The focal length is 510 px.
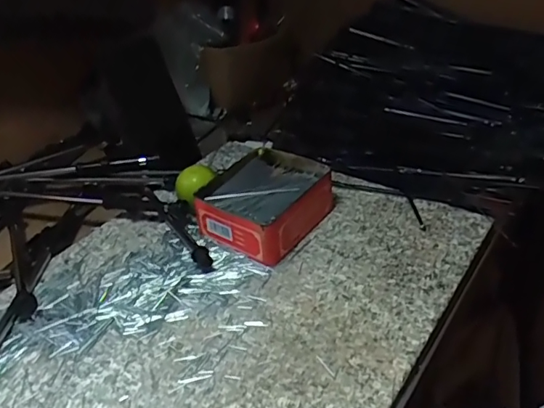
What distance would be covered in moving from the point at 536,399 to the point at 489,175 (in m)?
0.524

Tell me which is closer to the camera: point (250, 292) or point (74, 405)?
point (74, 405)

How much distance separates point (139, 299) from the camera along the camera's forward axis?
0.455m

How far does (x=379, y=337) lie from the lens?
407mm

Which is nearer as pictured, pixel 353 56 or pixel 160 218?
pixel 160 218

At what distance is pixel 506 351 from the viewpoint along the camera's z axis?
0.850 metres

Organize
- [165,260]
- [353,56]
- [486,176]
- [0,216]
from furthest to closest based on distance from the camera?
[353,56] → [0,216] → [486,176] → [165,260]

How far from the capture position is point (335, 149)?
2.131 ft

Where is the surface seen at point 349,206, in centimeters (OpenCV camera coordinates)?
(8.6, 0.3, 56.0)

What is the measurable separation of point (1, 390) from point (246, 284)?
21.2cm

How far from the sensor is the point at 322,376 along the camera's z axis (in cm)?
37.9

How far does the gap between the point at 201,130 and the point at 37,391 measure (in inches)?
16.92

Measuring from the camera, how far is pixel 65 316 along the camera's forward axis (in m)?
0.445

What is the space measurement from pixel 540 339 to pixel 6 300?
2.561 ft

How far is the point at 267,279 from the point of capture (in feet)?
1.548

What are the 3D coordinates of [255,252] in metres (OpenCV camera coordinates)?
(-0.016, 0.046, 0.484)

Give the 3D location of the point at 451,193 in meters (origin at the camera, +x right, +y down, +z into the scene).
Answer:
(0.195, -0.011, 0.554)

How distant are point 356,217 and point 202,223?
0.163m

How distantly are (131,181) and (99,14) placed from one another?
23.4 centimetres

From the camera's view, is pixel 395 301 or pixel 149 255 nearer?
pixel 395 301

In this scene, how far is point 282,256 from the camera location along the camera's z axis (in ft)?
1.611

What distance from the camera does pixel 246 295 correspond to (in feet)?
1.485

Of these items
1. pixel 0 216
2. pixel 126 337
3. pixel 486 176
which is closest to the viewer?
pixel 126 337
